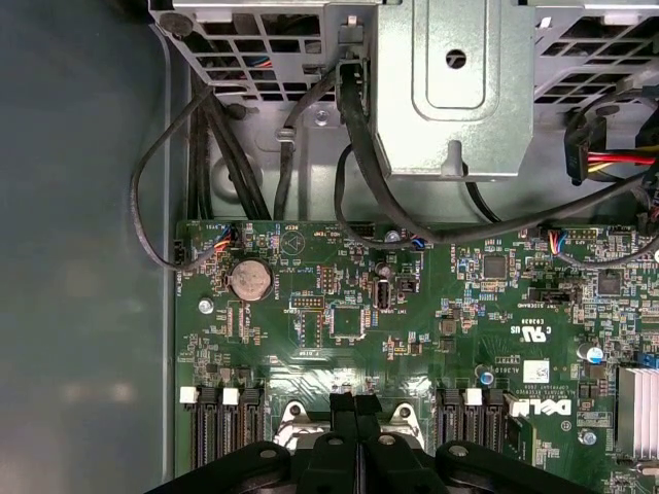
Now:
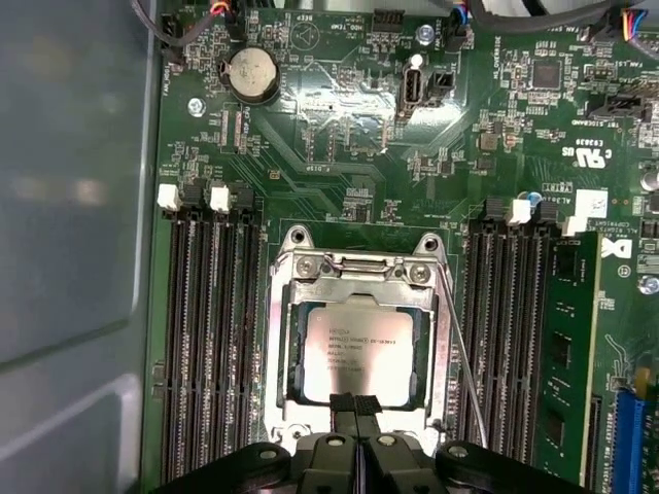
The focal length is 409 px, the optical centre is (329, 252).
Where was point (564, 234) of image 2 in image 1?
[511, 413]
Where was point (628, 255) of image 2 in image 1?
[569, 412]
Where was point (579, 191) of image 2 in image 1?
[525, 362]
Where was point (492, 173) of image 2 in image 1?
[453, 351]
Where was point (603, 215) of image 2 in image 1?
[547, 381]
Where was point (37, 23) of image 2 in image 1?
[91, 332]
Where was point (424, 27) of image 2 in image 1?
[391, 232]
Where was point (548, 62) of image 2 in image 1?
[495, 256]
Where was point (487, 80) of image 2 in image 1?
[446, 274]
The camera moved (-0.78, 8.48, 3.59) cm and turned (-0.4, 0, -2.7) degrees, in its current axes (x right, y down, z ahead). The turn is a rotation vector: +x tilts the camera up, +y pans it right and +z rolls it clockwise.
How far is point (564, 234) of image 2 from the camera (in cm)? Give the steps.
Match in image 1: (511, 413)
Lens distortion: small
With the camera's turn undone = (511, 413) rotated by (0.4, 0, 2.7) degrees = (503, 418)
Shift in y = 418 − 234 = 184 px
Pixels from centre = 418 − 252 = 166 px
Depth = (focal length × move down − pixels from centre × move ahead) ÷ shift = (409 × 8.48 − 166 × 3.59) ÷ 184 = (3468.32 − 595.94) ÷ 184 = 2872.38 ÷ 184 = 15.6 cm
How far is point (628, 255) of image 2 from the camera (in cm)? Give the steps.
Match in image 1: (569, 412)
Lens distortion: small
With the camera's turn undone = (569, 412) rotated by (0.4, 0, 2.7) degrees = (561, 420)
Shift in y = 420 − 255 = 165 px
Pixels from centre = 420 − 252 = 168 px
Depth = (focal length × move down − pixels from centre × move ahead) ÷ shift = (409 × 8.48 − 168 × 3.59) ÷ 165 = (3468.32 − 603.12) ÷ 165 = 2865.2 ÷ 165 = 17.4 cm
